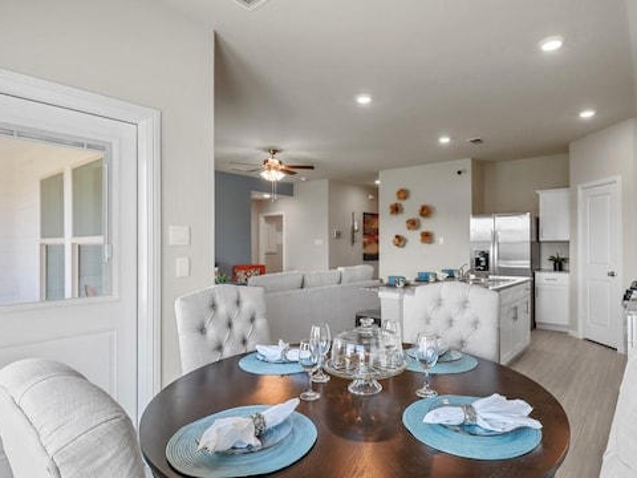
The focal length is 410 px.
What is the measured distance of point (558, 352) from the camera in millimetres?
4515

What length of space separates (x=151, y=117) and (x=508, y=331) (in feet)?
11.7

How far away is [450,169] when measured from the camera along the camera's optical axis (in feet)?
22.6

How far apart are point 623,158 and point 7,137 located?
18.4ft

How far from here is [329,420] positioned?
3.65 ft

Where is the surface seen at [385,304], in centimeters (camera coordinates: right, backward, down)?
(62, -369, 60)

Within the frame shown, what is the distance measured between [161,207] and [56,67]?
2.70 feet

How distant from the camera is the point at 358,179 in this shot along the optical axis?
9117 mm

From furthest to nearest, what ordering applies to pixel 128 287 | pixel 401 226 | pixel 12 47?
pixel 401 226
pixel 128 287
pixel 12 47

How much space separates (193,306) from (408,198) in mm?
6103

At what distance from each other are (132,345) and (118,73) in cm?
148

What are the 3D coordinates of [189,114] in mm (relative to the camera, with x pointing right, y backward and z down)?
(-790, -2591, -767)

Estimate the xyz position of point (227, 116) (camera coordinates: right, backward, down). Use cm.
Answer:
(-101, -472, -139)

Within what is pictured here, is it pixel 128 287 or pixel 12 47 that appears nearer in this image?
pixel 12 47

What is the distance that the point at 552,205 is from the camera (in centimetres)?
583

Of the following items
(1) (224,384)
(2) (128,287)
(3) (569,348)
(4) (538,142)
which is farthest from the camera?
(4) (538,142)

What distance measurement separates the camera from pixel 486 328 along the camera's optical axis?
1896mm

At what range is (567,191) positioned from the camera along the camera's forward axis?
5645 millimetres

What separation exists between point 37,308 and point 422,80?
3.21 meters

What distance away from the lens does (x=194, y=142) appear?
2.61 m

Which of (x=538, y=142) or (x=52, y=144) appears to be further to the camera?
(x=538, y=142)

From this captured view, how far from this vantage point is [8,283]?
2006 millimetres

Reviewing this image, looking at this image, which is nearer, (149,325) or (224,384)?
(224,384)
